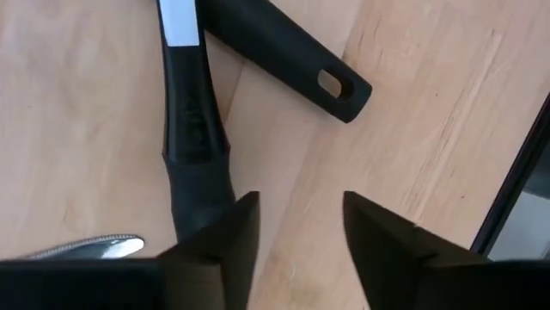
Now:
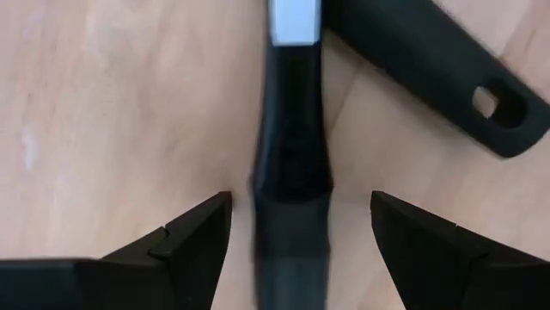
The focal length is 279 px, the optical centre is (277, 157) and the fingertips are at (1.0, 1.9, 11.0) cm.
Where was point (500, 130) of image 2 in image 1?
[339, 101]
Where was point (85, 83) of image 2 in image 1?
[9, 81]
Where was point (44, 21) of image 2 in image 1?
out of view
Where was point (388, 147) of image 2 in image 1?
[272, 122]
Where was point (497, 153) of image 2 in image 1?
[340, 120]
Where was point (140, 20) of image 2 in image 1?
[56, 26]
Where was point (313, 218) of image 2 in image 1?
[213, 176]
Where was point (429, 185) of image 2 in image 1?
[305, 148]
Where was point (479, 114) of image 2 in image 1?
[324, 91]
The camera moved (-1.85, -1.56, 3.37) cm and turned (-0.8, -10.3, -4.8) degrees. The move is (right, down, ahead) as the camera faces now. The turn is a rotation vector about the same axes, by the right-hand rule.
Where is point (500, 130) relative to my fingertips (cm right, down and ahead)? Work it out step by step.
Match in image 1: (339, 101)
Lens distortion: small
Without the rotation = (339, 101) rotated by (0.8, 10.3, 4.8) degrees = (400, 101)
Parallax in x = 400 - 500 = -100 px
Pixels from centre = 400 - 277 = 123 px
Depth = (focal length × move right - pixels from centre × move ahead) / parallax = (279 × (-1.85) - 123 × 3.37) / (-100) = (-516.15 - 414.51) / (-100) = -930.66 / (-100) = 9.3 cm
Right of the camera ≈ 7.6 cm
Down from the camera ≈ -0.9 cm
Offset = (right, down, depth) - fingertips = (7.6, -0.9, 9.3) - (1.0, 1.9, 11.0) = (6.6, -2.8, -1.7) cm
Between the fingers? no
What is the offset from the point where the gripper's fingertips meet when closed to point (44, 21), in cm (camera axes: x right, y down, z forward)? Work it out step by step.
Match in image 1: out of view, so can't triangulate
Depth ≈ 9.2 cm
Right of the camera = (x - centre x) × depth / focal length = (44 - 277) × 9.2 / 279 = -7.7 cm
Down from the camera = (y - centre y) × depth / focal length = (21 - 157) × 9.2 / 279 = -4.5 cm
Offset = (right, down, depth) - fingertips = (-7.7, -4.5, 9.2) - (1.0, 1.9, 11.0) = (-8.7, -6.4, -1.8) cm
Between the fingers? no
